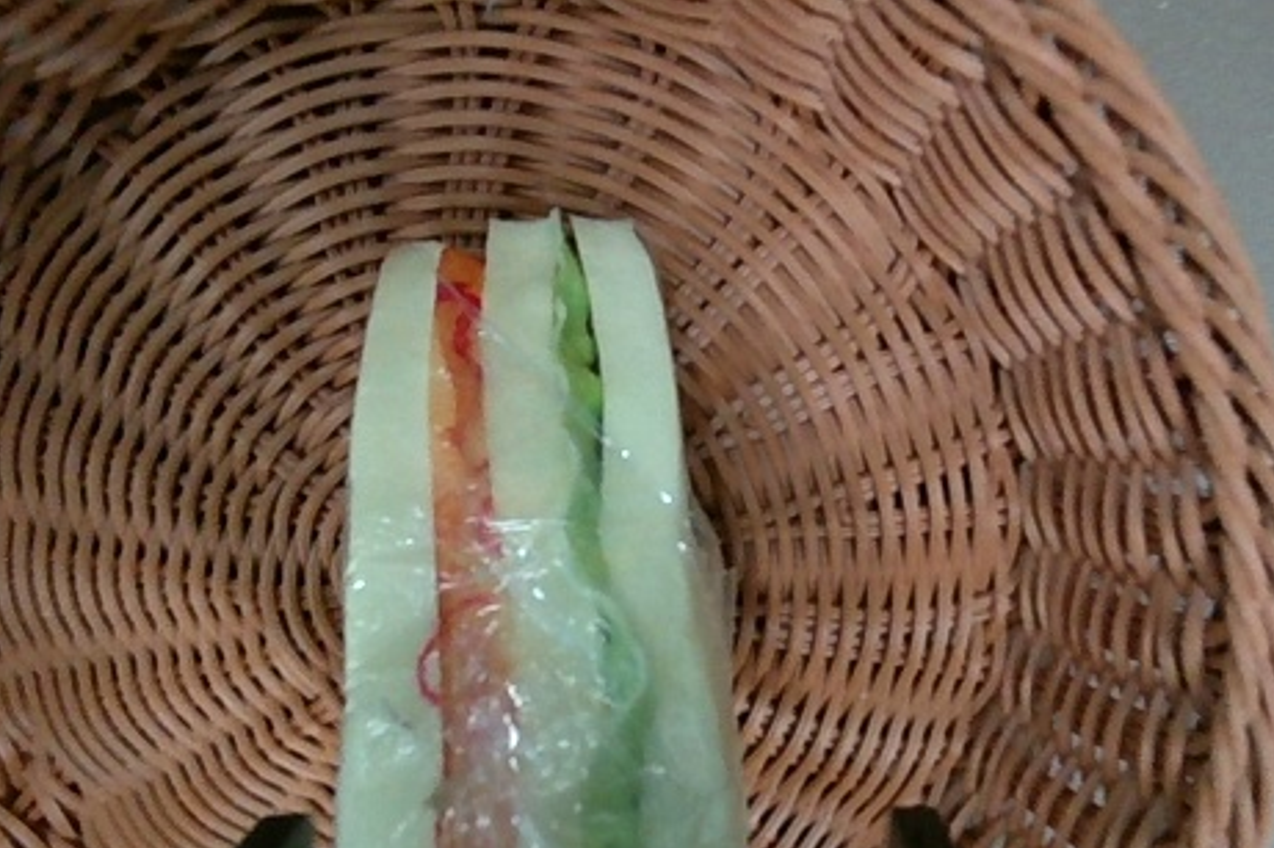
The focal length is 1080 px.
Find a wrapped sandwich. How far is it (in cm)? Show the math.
Location: (540, 672)
Endpoints: (346, 636), (725, 636)
Size in the image = 725 - 346 = 379 px
True size ≈ 6.0 cm
Depth = focal length * true size / size in the image = 1080 * 6.0 / 379 = 17.1 cm
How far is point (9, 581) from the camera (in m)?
0.207
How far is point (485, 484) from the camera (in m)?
0.169
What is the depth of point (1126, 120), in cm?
16.5
